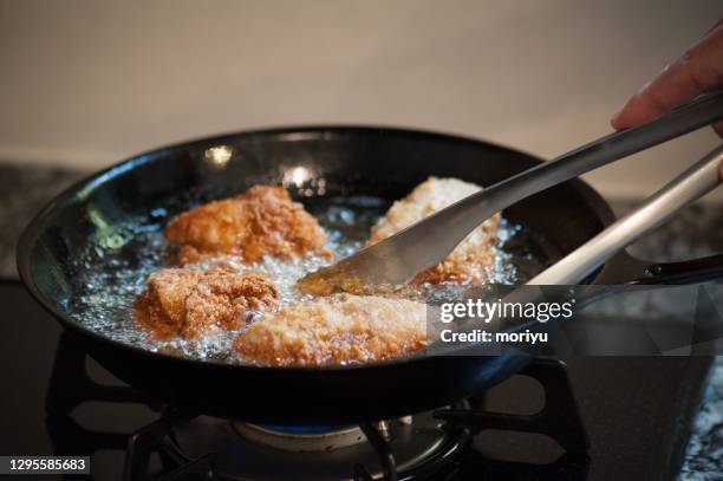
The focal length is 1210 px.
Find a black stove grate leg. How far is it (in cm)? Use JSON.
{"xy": [540, 422], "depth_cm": 52.0}
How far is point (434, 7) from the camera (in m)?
0.76
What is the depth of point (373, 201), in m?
0.64
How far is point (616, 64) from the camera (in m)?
0.76
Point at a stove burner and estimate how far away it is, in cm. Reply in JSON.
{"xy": [301, 436], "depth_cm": 51.1}
